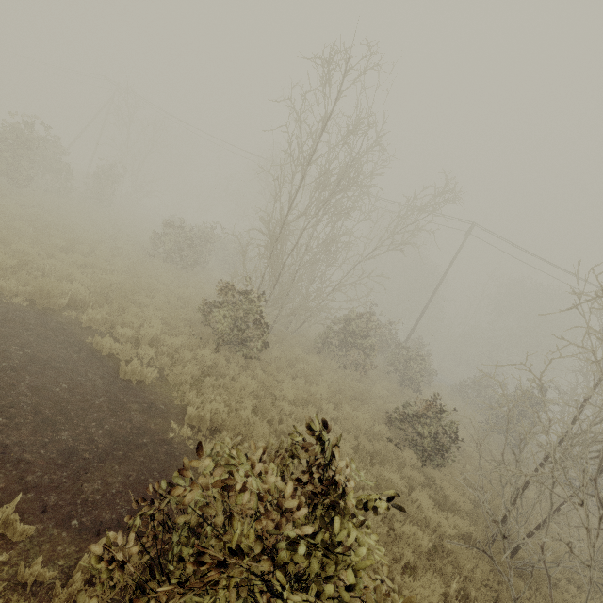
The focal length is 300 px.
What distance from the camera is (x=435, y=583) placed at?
17.3 feet

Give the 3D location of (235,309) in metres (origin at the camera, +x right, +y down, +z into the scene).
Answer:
(-2.08, 0.25, 9.45)

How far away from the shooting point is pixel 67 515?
369cm

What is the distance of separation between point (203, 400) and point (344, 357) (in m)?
11.3

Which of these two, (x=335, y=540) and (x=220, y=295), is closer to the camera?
(x=335, y=540)

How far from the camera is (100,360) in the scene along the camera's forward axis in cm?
685

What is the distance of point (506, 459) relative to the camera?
1357cm

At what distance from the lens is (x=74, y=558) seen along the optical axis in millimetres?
3340

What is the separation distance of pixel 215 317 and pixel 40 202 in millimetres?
13456

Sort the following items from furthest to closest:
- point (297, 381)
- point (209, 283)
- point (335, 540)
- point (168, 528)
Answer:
1. point (209, 283)
2. point (297, 381)
3. point (168, 528)
4. point (335, 540)

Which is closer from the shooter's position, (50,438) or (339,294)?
(50,438)

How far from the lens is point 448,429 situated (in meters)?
9.66

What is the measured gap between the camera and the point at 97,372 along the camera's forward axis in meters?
6.41

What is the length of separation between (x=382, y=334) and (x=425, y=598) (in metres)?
15.9

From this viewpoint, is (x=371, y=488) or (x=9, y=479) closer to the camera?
(x=9, y=479)

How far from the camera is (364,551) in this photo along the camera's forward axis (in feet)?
6.27

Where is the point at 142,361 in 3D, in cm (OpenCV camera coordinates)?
(-403, 152, 766)

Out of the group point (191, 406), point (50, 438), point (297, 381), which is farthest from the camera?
point (297, 381)

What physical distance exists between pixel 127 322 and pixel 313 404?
5827mm

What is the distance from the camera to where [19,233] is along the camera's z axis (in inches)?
432

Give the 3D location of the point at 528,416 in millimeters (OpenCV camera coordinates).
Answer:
(11825, 6023, 15734)

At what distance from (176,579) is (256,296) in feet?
28.0
